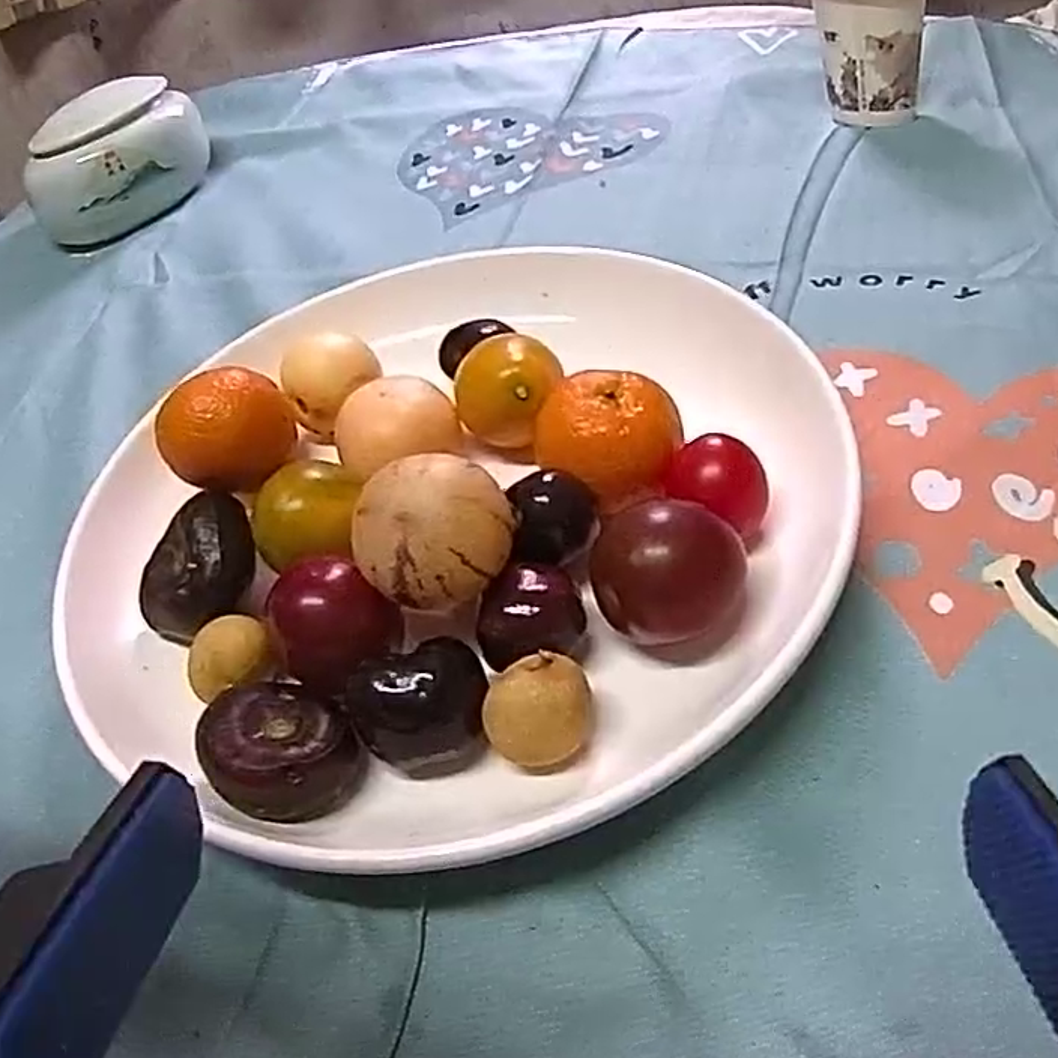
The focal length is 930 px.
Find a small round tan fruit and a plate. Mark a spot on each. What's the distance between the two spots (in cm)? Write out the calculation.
Small round tan fruit: at (537, 708), depth ~ 22.0 cm
Plate: at (737, 368), depth ~ 31.2 cm
Difference across the image ~ 11.5 cm
Depth difference = 31.2 - 22.0 = 9.2 cm
Straight-line distance = sqrt(difference across the image**2 + depth difference**2) = sqrt(11.5**2 + 9.2**2) = 14.7 cm
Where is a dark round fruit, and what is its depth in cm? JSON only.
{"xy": [278, 749], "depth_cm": 21.6}
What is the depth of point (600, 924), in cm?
20.4
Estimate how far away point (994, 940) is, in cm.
18.3
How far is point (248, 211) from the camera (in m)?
0.529
